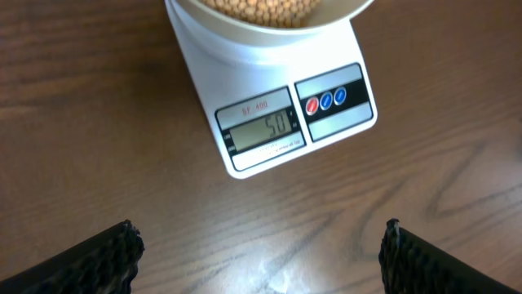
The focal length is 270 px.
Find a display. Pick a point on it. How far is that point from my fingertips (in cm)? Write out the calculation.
Where the fingertips would meet: at (260, 241), depth ≈ 9.5 cm
Display: at (269, 126), depth ≈ 22.7 cm
Forward = object depth - fingertip depth = 22.7 - 9.5 = 13.2 cm
Right of the fingertips ≈ 0.6 cm
Down from the fingertips ≈ -5.1 cm
Straight-line distance = √(forward² + right² + down²) = √(13.2² + 0.6² + (-5.1)²) = 14.2 cm
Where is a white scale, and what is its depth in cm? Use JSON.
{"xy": [285, 94], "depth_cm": 22.8}
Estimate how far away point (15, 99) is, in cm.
20.6
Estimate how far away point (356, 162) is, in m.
0.261
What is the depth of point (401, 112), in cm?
27.4
